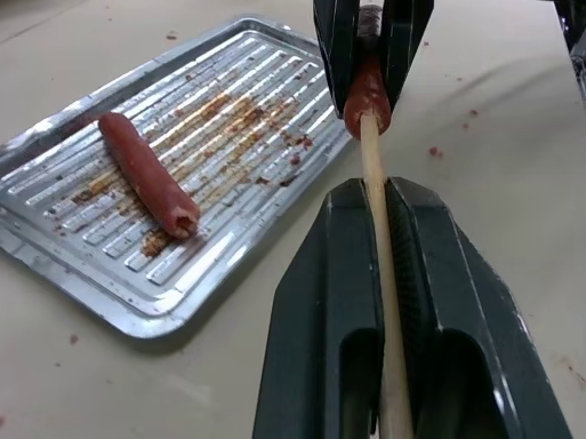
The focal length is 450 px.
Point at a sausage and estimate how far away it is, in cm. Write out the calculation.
Location: (173, 207)
Edge pixels: (133, 186), (160, 164)
Size in pixels = sqrt((160 - 133)**2 + (186 - 164)**2) = 35 px
True size ~ 1.5 cm
Depth = focal length * true size / size in pixels = 450 * 1.5 / 35 = 19.3 cm
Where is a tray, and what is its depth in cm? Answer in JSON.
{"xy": [233, 110], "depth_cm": 26.6}
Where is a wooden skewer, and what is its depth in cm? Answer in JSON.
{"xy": [395, 418], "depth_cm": 6.3}
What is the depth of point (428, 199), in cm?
8.0
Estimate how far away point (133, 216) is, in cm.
19.9
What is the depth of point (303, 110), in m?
0.27
